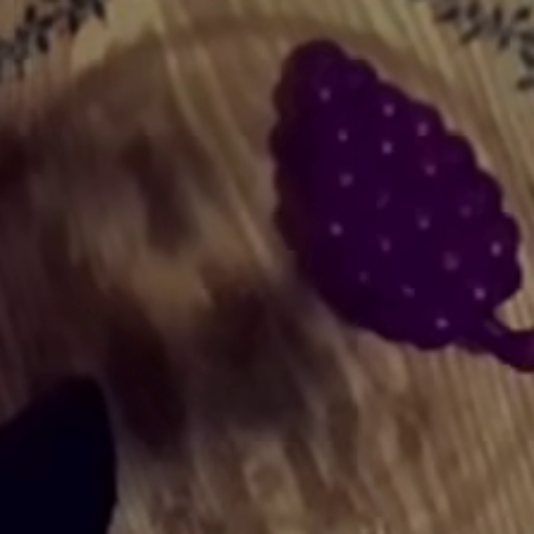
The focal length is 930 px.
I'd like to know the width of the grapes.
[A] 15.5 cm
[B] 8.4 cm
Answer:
[B]
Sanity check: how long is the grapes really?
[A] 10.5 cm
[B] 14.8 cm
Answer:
[B]
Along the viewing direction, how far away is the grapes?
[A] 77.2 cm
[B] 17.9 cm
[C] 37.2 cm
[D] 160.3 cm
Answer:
[C]
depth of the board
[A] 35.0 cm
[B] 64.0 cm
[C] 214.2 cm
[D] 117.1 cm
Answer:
[A]
